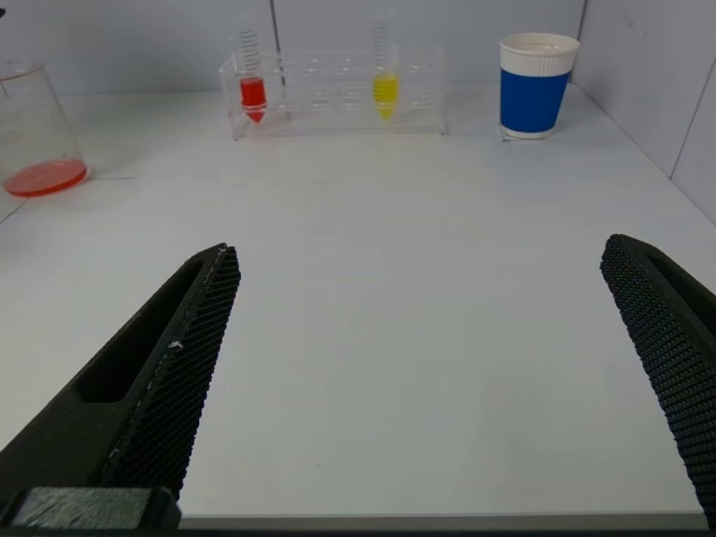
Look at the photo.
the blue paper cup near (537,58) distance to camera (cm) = 45.9
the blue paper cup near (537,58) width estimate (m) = 0.063
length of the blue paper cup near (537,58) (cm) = 11.2
